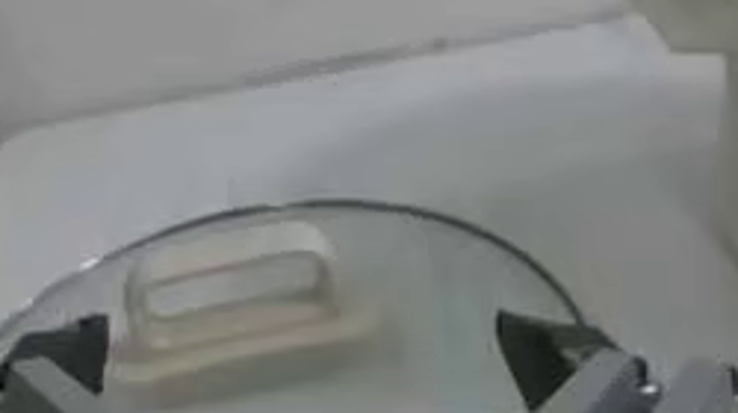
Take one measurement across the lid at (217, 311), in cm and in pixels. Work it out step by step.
Actual size ≈ 27.1 cm
Edge pixels: (22, 311), (577, 311)
Apparent size = 577 - 22 = 555 px
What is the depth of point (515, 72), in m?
0.656
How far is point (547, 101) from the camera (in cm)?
60.7
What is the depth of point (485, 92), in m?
0.637
